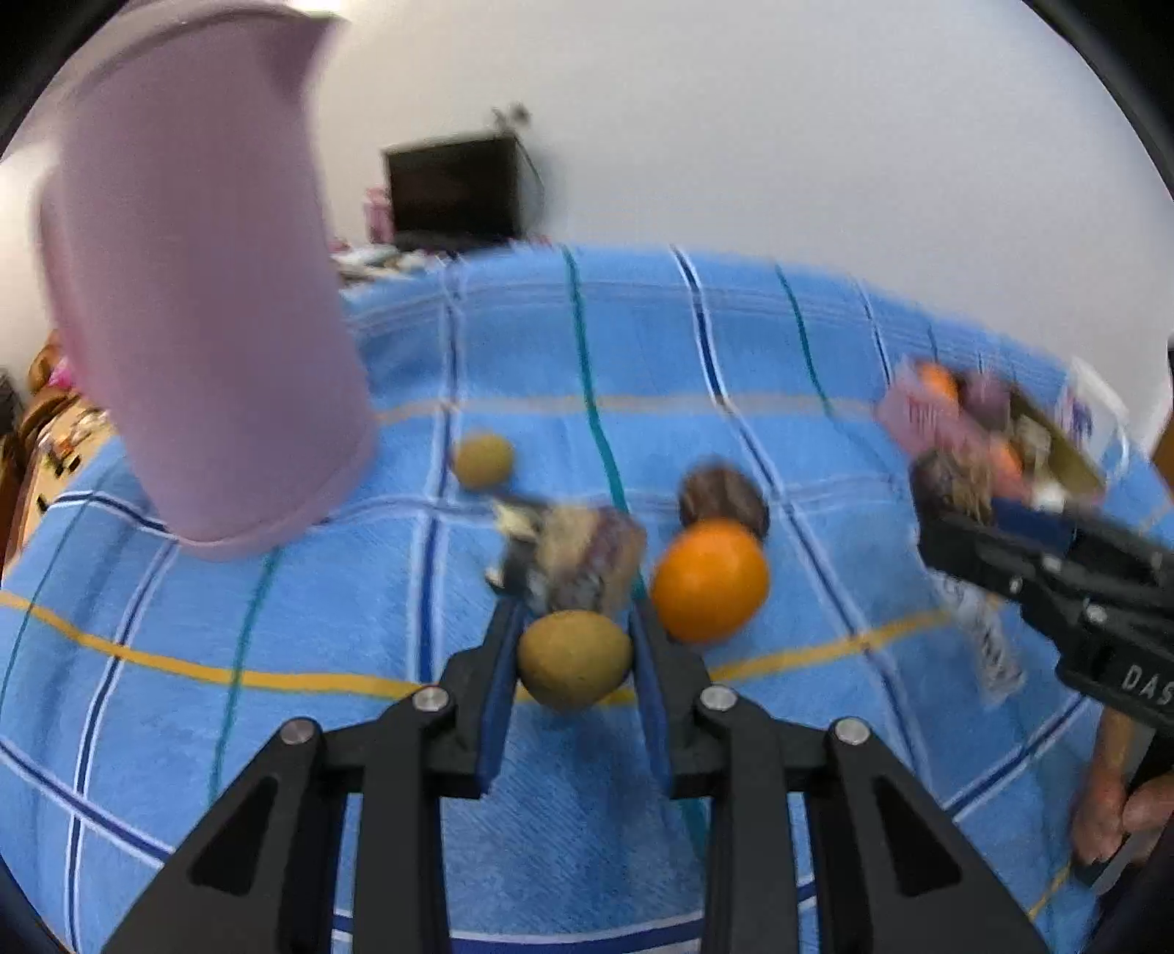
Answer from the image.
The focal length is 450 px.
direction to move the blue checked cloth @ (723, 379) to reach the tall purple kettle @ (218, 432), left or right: left
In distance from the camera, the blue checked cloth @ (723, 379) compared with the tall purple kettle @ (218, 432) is farther.
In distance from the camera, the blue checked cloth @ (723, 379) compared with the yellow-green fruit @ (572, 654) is farther.
